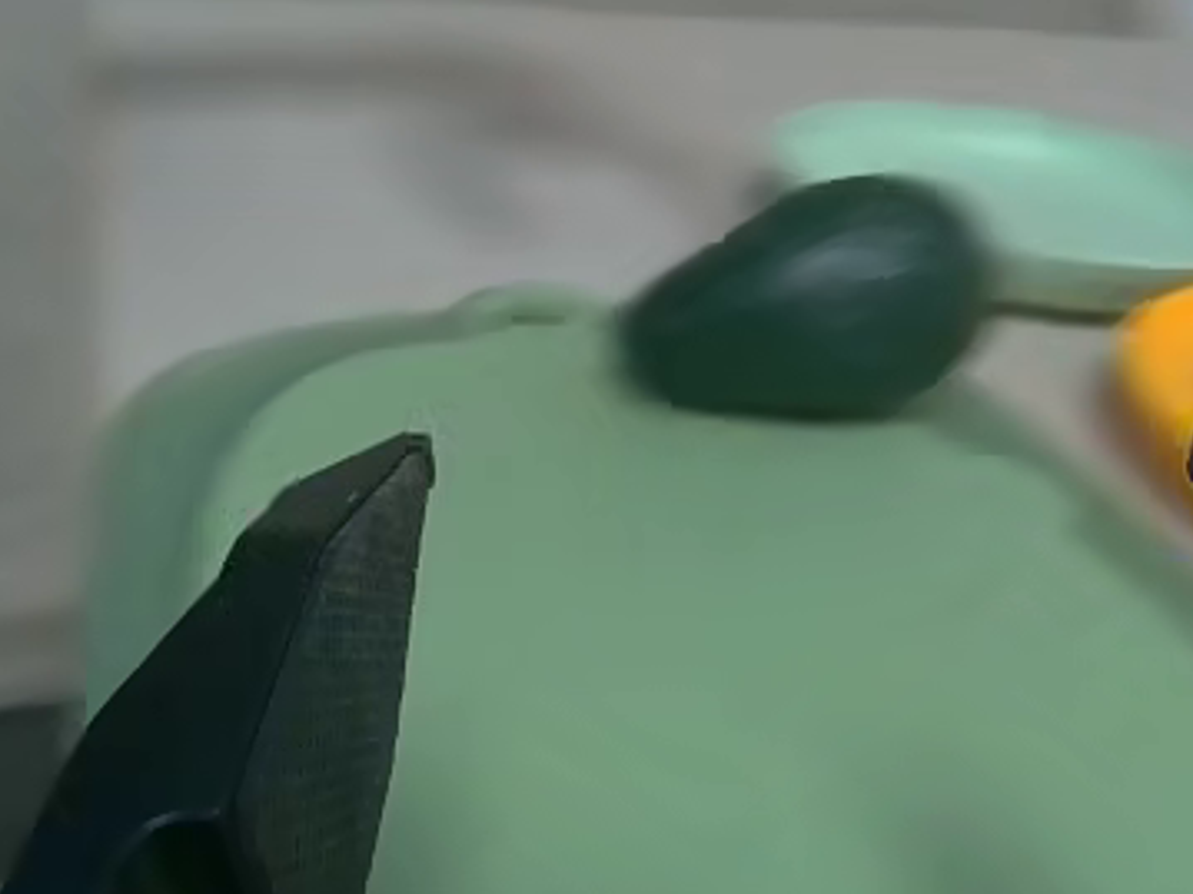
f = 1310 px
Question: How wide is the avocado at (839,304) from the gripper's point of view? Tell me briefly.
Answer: In reality, the avocado at (839,304) is 5.5 cm wide.

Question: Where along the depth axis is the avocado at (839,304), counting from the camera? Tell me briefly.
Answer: Looking through the camera, the avocado at (839,304) is about 29.2 cm away.

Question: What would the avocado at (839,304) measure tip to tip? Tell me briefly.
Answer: The longest side of the avocado at (839,304) is approximately 7.9 cm.

